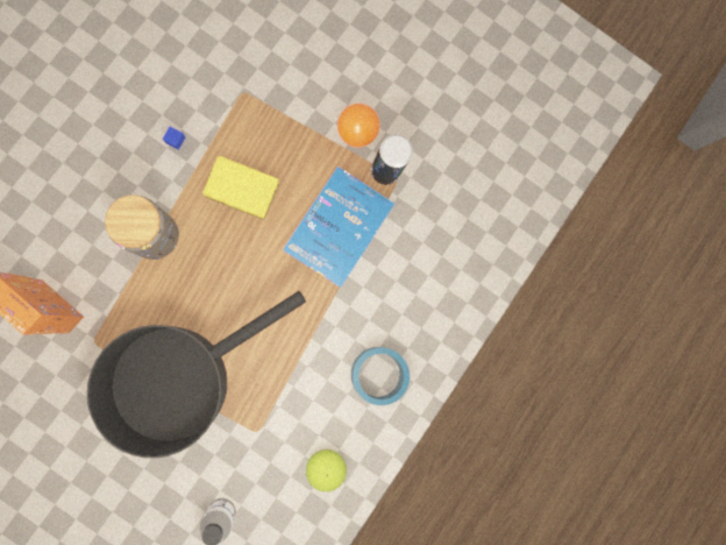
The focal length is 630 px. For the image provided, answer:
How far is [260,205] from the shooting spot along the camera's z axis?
106.9 centimetres

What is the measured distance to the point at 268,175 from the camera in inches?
42.36

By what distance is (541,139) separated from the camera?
1.162 meters

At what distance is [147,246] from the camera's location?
941mm

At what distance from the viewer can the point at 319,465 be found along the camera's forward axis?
101.3 cm

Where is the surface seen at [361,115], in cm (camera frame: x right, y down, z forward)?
(-0.4, -26.5, 105.9)

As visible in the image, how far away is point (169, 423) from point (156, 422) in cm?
2.1

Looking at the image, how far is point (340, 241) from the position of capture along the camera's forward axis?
108.8cm

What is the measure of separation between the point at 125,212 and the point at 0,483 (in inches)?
19.96

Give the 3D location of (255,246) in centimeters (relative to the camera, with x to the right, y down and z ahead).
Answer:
(-18.9, -4.6, 108.9)

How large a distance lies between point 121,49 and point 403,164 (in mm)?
549

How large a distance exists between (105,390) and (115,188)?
1.133ft

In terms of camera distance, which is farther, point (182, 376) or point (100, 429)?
point (182, 376)

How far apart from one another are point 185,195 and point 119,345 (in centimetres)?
28.1

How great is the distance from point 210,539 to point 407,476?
117.2cm

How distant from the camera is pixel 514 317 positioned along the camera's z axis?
2.090 m

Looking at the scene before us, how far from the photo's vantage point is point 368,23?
1147 mm

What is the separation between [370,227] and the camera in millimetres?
1096

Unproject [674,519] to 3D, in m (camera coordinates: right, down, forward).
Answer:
(1.022, 0.813, 2.087)
